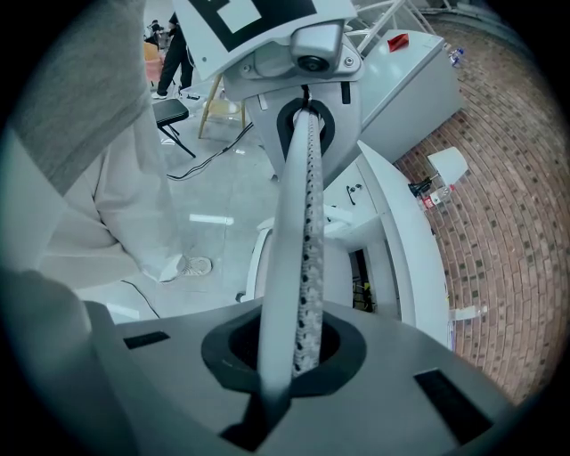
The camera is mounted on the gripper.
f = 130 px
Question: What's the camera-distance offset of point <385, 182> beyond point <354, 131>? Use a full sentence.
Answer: Relative to the camera, point <385, 182> is deeper than point <354, 131> by 37 cm.

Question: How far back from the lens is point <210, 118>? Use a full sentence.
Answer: The depth of point <210, 118> is 121 cm.

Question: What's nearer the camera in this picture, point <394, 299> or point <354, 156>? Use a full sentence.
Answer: For point <394, 299> versus point <354, 156>, closer to the camera is point <394, 299>.

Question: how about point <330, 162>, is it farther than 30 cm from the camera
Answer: no

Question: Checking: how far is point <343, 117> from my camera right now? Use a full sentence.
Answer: In this image, the depth of point <343, 117> is roughly 8 cm.

